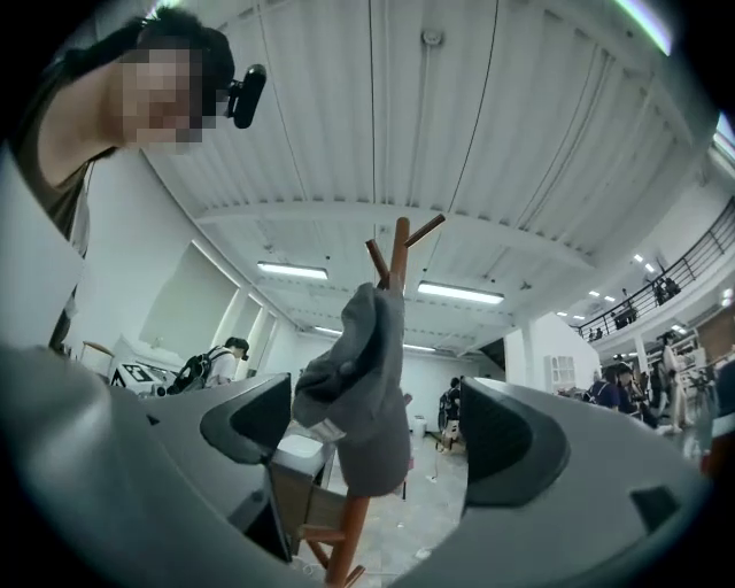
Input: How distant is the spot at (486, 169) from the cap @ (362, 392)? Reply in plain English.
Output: A straight line from the cap @ (362, 392) to the spot at (486, 169) would be 1.69 m long.
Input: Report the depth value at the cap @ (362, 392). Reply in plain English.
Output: The cap @ (362, 392) has a depth from the camera of 0.16 m.
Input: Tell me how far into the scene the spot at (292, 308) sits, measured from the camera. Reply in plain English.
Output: The image puts the spot at (292, 308) at a depth of 4.74 m.
